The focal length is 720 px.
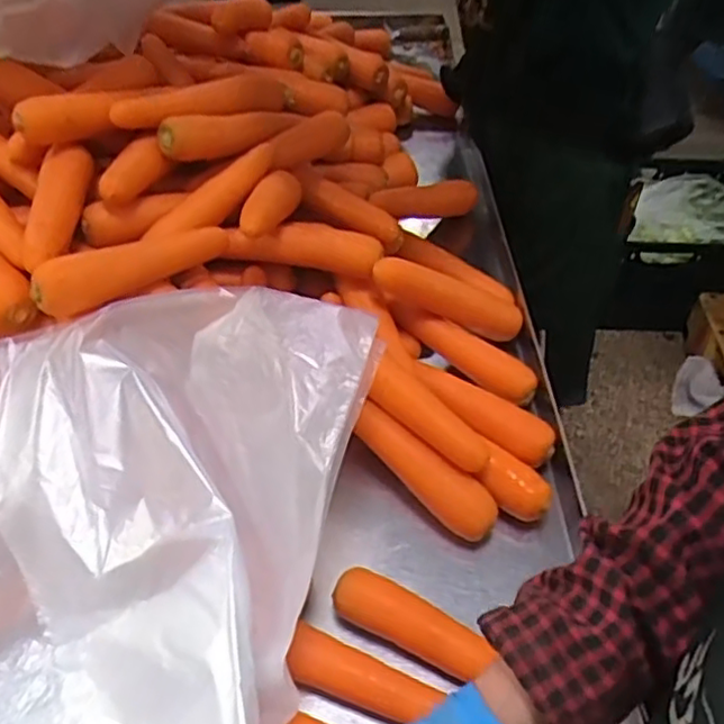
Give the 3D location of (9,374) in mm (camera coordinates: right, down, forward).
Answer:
(-276, 10, 560)

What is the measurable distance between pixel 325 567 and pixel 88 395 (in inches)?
9.16

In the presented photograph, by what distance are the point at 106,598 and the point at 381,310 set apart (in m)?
0.348

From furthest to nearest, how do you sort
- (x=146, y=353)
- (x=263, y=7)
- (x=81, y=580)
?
(x=263, y=7), (x=146, y=353), (x=81, y=580)

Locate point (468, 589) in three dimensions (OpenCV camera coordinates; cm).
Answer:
(8.5, 18.2, 57.3)

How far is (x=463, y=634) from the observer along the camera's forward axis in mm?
519

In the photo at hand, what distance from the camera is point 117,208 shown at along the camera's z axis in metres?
0.662

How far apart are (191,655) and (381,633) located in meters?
0.143

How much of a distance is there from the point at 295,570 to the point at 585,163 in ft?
2.001

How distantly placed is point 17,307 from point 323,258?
271mm

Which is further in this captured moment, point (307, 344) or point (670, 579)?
point (307, 344)

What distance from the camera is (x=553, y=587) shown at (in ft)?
1.334

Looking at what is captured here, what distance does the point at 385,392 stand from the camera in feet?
2.013

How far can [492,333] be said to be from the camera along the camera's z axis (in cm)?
72.2

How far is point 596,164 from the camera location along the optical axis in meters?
0.852

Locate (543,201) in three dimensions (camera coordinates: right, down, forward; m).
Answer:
(0.242, -0.213, 0.953)

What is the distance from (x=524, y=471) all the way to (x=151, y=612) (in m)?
0.314

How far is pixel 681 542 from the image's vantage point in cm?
36.8

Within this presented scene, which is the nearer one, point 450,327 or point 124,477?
point 124,477

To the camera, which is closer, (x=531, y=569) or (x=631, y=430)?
(x=531, y=569)

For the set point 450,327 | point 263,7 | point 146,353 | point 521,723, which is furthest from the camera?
point 263,7

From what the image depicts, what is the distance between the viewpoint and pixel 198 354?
0.572 m

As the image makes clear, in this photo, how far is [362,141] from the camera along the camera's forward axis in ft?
2.856
